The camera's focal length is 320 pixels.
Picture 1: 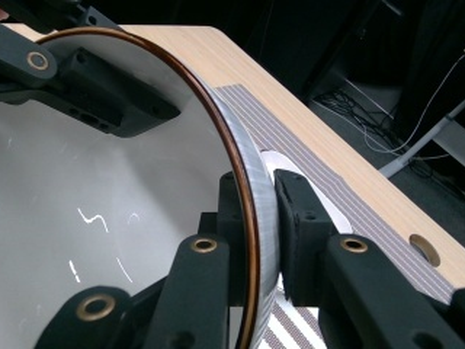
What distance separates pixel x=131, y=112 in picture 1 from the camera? 9.1 cm.
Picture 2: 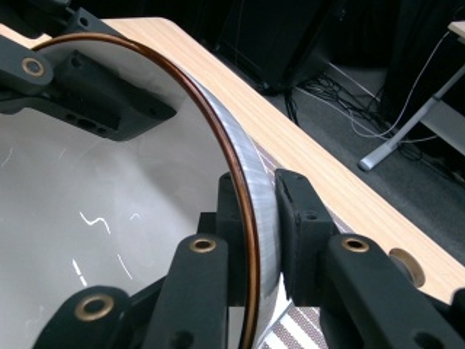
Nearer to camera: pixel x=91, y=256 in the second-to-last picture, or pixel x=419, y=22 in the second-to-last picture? Pixel x=91, y=256 in the second-to-last picture.
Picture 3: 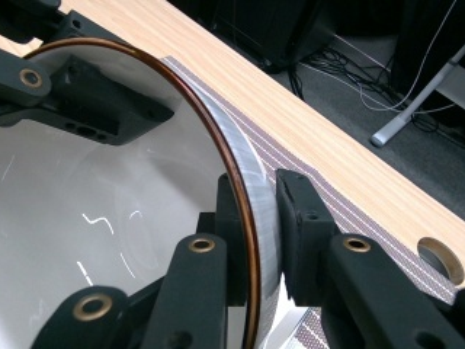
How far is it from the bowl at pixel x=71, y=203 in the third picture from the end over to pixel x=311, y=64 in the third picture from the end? 168.5 cm.
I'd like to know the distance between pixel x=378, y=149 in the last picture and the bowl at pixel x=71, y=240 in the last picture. 165.7 cm.
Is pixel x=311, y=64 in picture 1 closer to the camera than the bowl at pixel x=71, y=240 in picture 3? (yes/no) No.
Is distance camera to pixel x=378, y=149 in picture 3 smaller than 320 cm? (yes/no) Yes.
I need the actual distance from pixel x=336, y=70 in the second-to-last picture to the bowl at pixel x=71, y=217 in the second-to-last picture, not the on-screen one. 232.0 cm.
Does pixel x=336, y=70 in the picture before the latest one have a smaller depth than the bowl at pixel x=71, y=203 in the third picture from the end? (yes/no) No.
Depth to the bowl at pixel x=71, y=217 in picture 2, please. 14.0 cm.
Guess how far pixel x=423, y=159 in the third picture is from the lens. 164.7 cm.
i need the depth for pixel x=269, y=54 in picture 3 160.9 cm.
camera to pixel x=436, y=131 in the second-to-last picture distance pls 170.2 cm.
